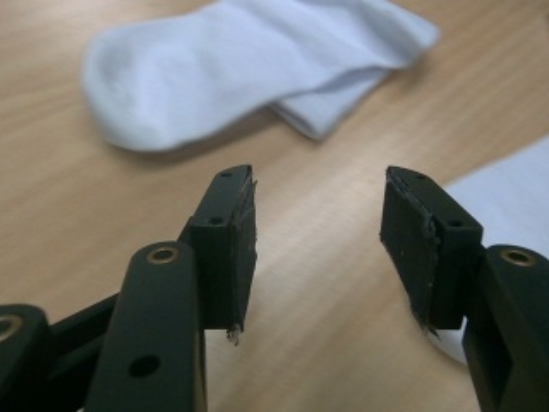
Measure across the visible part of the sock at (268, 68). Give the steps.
Actual size ~ 15.8 cm
Edges: (83, 84), (418, 56)
Apparent size = sqrt((418 - 83)**2 + (84 - 56)**2) = 336 px
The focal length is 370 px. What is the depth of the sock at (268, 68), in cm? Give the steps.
Distance = focal length * actual size / apparent size = 370 * 15.8 / 336 = 17.4 cm
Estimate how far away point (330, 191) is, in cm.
16.2
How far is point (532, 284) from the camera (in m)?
0.066
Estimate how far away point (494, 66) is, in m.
0.209
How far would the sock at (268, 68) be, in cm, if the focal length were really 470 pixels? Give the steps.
Distance = focal length * actual size / apparent size = 470 * 15.8 / 336 = 22.1 cm
